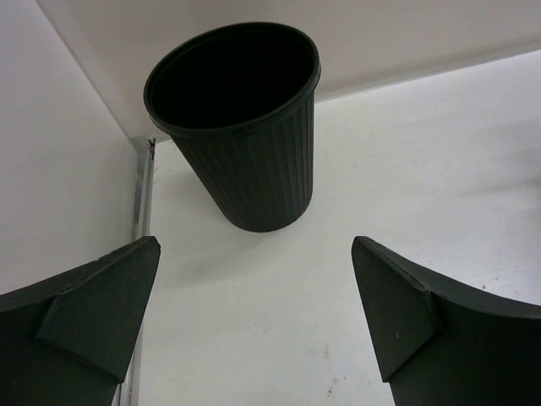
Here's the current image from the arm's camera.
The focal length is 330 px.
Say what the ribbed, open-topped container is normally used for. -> Holding trash
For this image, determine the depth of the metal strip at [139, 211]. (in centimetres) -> 72.1
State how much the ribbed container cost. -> I can't tell its price from the photo.
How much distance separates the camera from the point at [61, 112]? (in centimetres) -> 55.3
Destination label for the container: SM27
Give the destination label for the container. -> SM27
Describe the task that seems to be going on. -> Possibly reaching for the black bin
